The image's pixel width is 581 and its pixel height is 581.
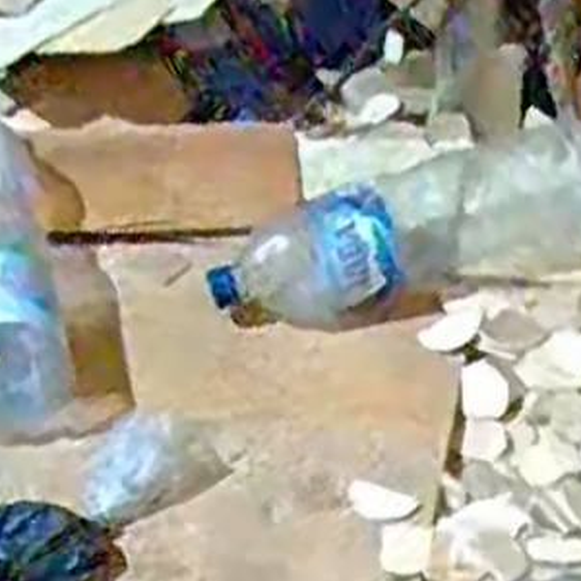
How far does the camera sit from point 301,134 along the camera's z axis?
4.248ft

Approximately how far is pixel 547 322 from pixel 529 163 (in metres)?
0.15

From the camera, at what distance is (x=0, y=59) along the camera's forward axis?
1.35 metres

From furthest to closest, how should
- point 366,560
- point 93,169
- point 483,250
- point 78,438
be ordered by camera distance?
point 93,169 > point 483,250 > point 78,438 > point 366,560

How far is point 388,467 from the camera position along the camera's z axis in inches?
38.61

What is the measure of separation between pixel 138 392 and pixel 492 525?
279 mm

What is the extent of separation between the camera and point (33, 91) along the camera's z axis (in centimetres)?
127.0

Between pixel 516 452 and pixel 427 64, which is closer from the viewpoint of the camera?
pixel 516 452

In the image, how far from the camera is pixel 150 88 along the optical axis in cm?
126.4

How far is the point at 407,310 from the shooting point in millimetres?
1092

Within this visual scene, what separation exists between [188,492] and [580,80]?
54.2 centimetres

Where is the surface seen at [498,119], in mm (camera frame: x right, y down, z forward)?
(189, -155, 1274)

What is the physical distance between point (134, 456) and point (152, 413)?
0.05 m

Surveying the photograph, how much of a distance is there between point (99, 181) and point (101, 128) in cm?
4.6

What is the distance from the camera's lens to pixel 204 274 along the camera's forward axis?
1118 mm

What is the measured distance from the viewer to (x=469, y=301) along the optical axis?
109.4 cm

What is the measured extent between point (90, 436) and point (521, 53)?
54.4 centimetres

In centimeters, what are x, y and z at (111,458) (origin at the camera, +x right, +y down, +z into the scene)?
(-12.4, 11.6, 96.8)

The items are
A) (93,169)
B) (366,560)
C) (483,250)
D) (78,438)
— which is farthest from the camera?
(93,169)

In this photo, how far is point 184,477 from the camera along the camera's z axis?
3.163 feet

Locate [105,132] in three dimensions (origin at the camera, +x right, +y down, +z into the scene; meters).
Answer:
(-0.163, -0.139, 1.259)

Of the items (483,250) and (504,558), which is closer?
(504,558)
